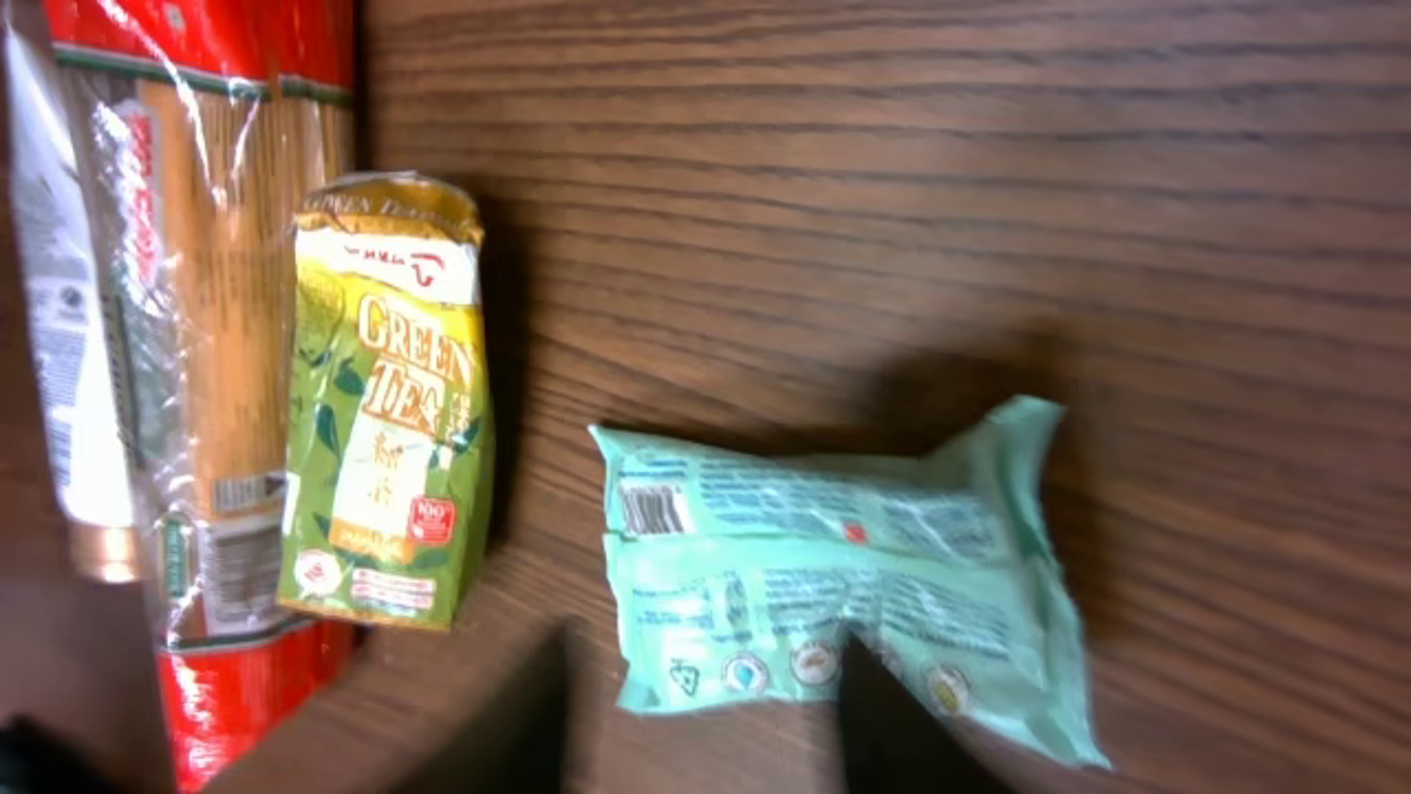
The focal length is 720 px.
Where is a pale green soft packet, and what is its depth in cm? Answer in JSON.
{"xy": [777, 554], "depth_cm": 17.9}
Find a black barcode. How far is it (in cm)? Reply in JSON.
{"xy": [649, 499], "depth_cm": 19.1}
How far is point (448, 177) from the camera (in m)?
0.222
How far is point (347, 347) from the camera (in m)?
0.208
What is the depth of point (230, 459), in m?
0.225
